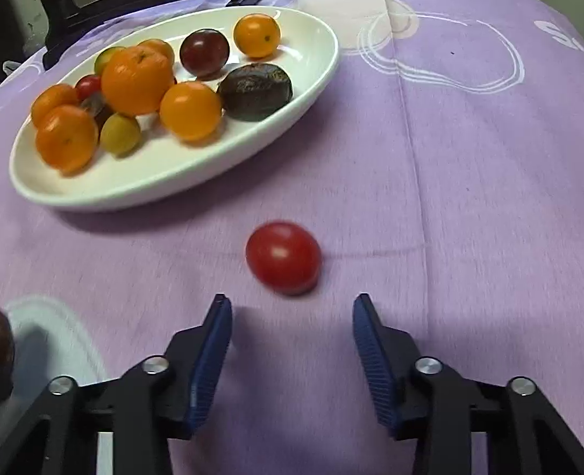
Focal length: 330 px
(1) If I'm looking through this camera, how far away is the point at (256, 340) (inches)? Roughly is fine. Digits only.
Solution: 5
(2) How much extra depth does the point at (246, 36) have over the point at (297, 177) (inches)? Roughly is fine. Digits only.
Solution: 2
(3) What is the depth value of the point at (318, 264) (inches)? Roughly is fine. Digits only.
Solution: 5
